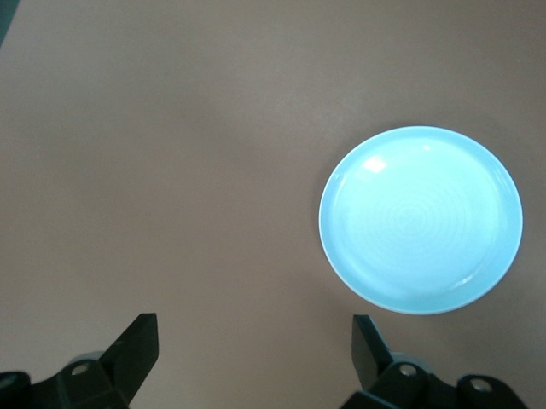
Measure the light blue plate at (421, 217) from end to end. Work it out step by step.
Physical span ≈ 18.5 cm
Edges: (421, 126), (421, 313)
Span in the image = 313 - 126 = 187 px
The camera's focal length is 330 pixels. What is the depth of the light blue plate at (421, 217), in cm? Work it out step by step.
Depth = focal length * physical span / span in the image = 330 * 18.5 / 187 = 32.6 cm
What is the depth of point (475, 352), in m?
0.33
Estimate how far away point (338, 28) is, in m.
0.35
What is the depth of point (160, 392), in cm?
45.4
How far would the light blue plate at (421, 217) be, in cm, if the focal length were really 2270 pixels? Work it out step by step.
Depth = focal length * physical span / span in the image = 2270 * 18.5 / 187 = 224.6 cm
